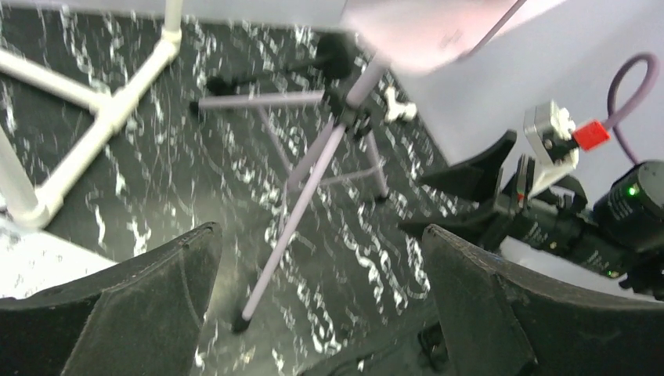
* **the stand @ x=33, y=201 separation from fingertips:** 39.9 cm
